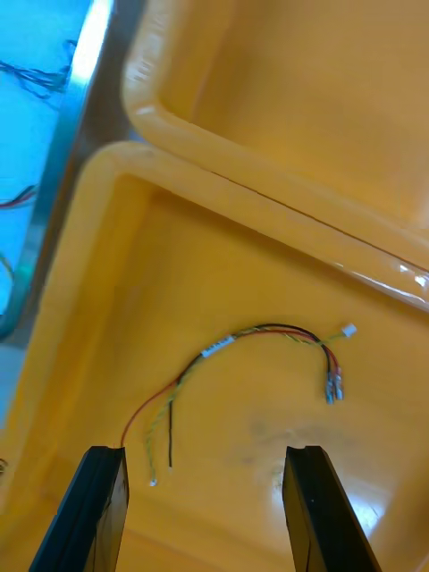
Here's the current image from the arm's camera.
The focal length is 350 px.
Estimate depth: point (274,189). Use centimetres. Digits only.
15.8
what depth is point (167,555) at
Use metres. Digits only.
0.287
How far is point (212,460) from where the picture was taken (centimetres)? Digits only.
26.9
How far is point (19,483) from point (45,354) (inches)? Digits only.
4.1
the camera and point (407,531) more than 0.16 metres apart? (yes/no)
yes
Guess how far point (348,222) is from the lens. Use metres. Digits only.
0.158
